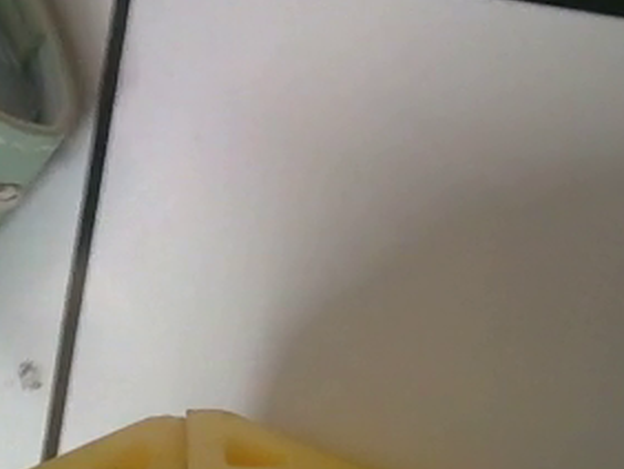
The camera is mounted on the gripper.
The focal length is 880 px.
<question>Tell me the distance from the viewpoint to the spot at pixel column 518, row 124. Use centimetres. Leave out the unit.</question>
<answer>7.8</answer>
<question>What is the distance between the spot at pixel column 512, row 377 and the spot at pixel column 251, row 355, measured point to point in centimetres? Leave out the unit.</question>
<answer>3.2</answer>
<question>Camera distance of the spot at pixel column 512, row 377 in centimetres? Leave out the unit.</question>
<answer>8.1</answer>
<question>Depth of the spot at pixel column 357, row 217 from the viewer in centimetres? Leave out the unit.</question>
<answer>9.0</answer>
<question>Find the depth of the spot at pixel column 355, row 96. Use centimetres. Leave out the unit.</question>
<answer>8.9</answer>
